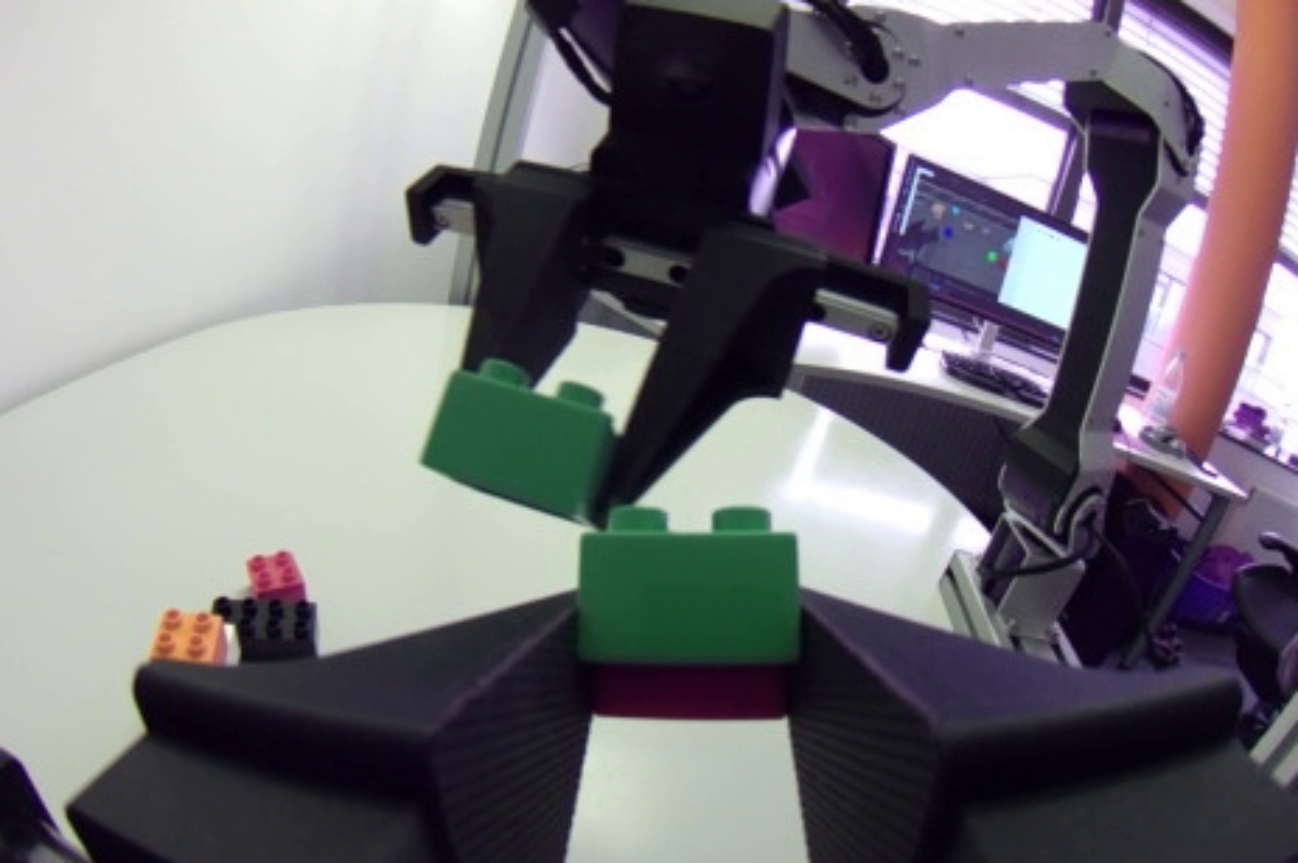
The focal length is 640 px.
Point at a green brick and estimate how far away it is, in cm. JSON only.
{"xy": [693, 584], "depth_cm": 9.1}
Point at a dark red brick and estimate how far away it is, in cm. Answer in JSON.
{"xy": [693, 696], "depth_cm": 9.4}
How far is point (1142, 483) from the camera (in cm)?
150.0
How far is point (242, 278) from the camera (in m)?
0.693
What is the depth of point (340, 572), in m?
0.353
